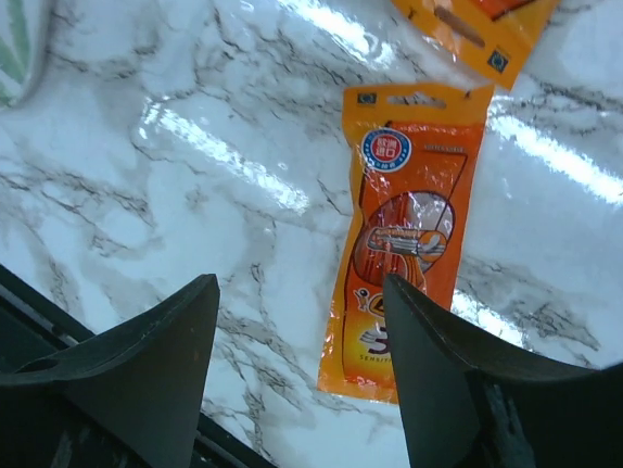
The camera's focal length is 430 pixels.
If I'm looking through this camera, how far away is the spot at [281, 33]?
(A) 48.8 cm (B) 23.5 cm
B
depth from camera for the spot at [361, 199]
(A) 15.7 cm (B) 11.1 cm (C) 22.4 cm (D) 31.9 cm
C
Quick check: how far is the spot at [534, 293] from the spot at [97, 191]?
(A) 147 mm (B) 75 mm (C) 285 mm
C
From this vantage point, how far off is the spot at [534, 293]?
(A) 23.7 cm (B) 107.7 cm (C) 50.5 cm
A
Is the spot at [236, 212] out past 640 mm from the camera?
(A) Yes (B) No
B
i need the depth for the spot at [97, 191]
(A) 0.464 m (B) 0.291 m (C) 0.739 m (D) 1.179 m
B
